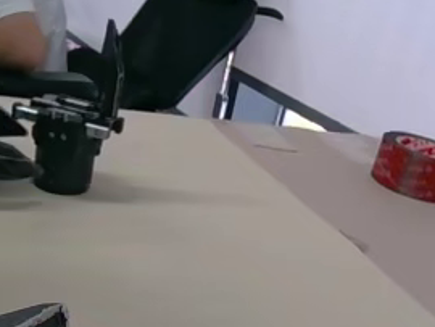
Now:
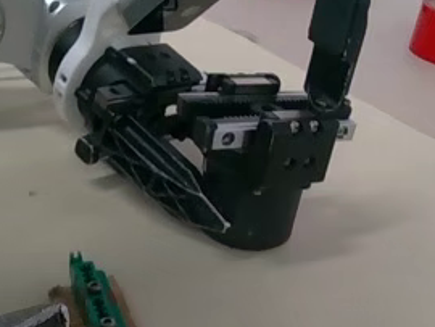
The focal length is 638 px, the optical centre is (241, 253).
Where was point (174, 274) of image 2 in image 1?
out of view
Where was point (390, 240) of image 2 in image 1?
out of view
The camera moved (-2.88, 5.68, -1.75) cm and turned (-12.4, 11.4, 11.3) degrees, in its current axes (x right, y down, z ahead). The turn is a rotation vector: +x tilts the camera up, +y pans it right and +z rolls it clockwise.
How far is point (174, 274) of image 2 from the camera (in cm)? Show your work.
In image 1: out of view, so can't triangulate
Depth ≈ 26.7 cm
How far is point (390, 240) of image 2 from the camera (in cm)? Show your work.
In image 1: out of view, so can't triangulate
Depth ≈ 31.8 cm
